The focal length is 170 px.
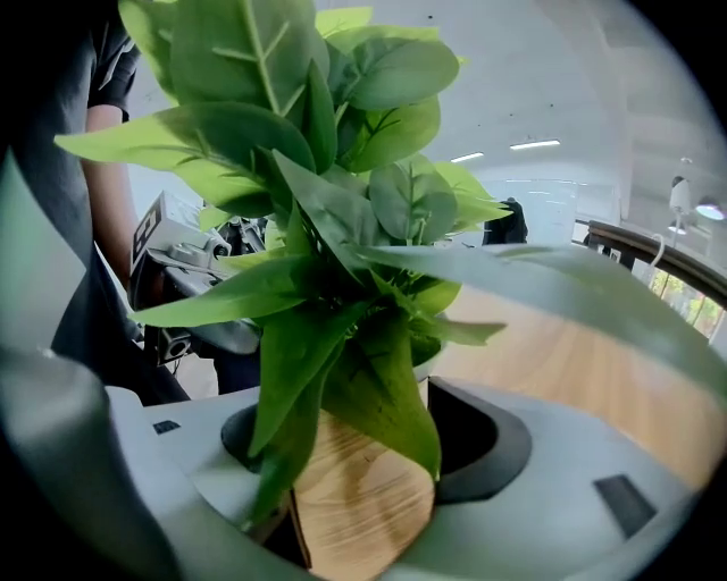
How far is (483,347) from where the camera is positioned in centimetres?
22.3

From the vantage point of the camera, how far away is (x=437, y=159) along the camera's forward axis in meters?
4.374

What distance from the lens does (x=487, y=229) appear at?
1.533 m

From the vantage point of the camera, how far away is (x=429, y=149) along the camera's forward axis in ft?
13.869

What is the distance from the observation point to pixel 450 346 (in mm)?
235
